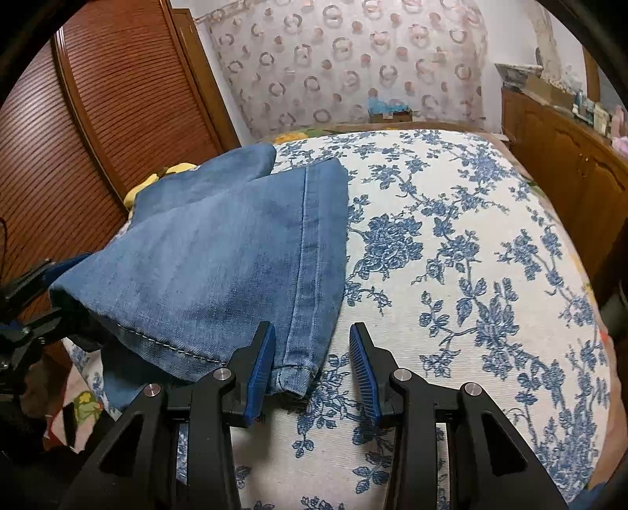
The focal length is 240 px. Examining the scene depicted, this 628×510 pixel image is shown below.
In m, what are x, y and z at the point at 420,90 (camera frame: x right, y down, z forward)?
(0.833, -1.363, 1.353)

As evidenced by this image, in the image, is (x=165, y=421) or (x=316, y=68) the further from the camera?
(x=316, y=68)

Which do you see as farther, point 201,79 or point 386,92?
point 386,92

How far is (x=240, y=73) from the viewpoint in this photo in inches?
59.86

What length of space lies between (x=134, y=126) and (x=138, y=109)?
87 millimetres

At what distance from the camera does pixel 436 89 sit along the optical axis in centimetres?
129.2

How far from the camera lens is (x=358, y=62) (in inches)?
51.83

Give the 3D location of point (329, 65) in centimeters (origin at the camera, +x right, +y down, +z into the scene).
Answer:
(13.3, -156.3, 138.6)

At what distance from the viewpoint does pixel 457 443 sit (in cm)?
5.7

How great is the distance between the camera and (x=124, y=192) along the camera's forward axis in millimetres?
682

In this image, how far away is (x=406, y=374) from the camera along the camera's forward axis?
3.17 inches

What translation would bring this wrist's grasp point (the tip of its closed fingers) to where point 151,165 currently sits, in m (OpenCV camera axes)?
(-0.667, -0.468, 0.657)

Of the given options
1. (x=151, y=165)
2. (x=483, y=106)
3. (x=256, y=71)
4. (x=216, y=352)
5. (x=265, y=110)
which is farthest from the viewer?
(x=265, y=110)

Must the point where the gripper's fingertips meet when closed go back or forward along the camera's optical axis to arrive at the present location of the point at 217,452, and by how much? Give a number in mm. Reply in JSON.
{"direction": "back", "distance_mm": 80}

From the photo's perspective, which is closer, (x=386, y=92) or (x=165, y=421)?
(x=165, y=421)

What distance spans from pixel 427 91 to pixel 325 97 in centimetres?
81.3

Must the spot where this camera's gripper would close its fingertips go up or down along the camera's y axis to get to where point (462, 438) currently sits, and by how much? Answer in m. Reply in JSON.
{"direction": "down", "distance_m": 0.020}

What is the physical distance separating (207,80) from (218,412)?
7.258ft

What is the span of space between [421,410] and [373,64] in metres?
2.055

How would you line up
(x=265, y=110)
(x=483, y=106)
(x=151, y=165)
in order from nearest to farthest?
(x=151, y=165) < (x=483, y=106) < (x=265, y=110)

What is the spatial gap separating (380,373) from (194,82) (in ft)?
4.746

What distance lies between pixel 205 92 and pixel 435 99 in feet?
5.309

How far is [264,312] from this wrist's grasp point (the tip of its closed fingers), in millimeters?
30

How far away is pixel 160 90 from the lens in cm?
72.0

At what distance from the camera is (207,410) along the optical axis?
63 millimetres

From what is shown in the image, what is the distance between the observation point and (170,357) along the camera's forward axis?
108 mm

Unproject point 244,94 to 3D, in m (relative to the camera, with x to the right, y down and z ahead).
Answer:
(-0.596, -1.543, 1.688)
